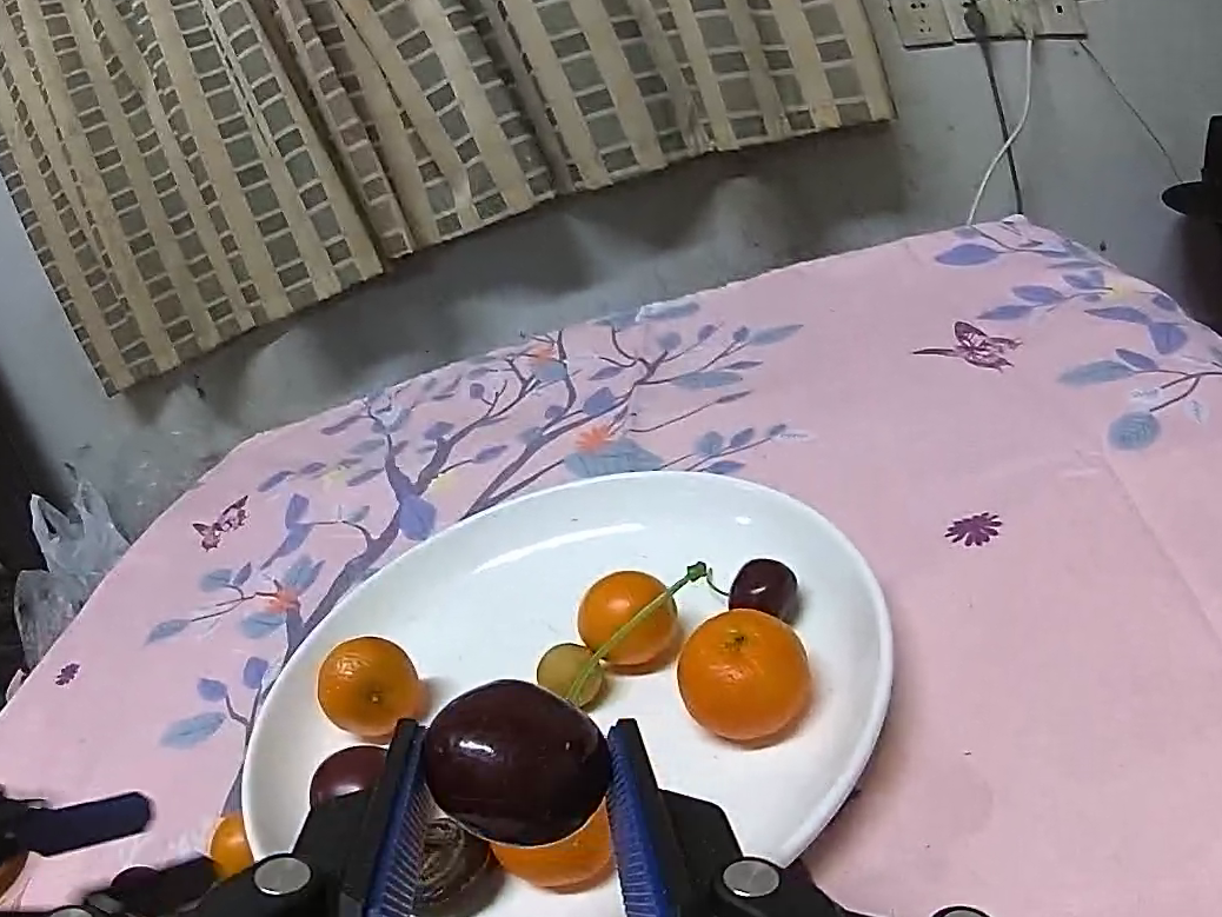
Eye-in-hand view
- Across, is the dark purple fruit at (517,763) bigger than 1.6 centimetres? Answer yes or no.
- yes
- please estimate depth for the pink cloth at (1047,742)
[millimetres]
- roughly 181 millimetres
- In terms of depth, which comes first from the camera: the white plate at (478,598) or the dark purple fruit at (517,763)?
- the dark purple fruit
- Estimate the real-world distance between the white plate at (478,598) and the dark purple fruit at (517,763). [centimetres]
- roughly 25.5 centimetres
